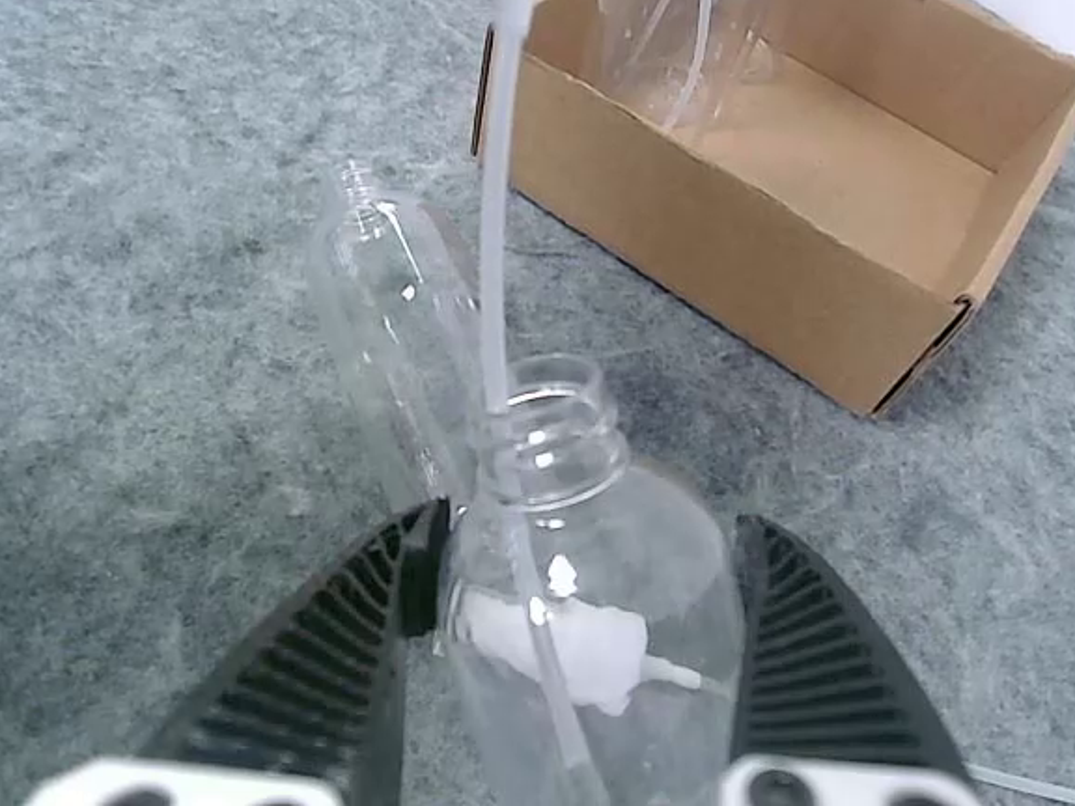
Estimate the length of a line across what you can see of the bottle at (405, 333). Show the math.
True size ≈ 4.0 cm
Opposite edges: (330, 347), (477, 320)
Apparent size = √((477 - 330)² + (347 - 320)²) = 149 px
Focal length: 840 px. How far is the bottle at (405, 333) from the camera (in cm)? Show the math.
Depth = focal length × true size / apparent size = 840 × 4.0 / 149 = 22.6 cm
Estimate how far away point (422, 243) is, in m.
0.245
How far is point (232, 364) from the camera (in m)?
0.211
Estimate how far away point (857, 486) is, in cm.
23.1
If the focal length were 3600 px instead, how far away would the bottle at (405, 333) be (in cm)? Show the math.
Depth = focal length × true size / apparent size = 3600 × 4.0 / 149 = 96.6 cm
